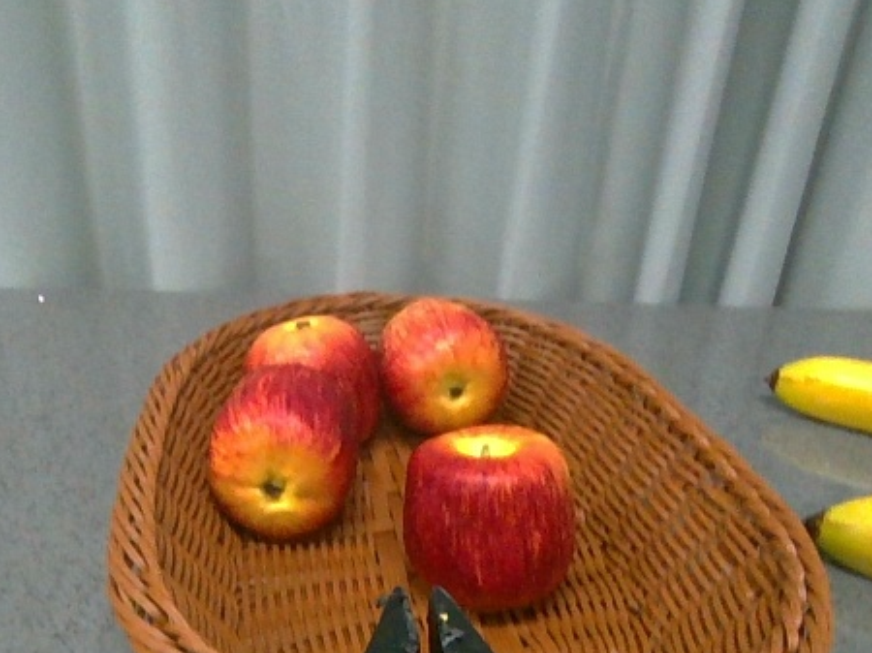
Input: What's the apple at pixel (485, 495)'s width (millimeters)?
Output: 62
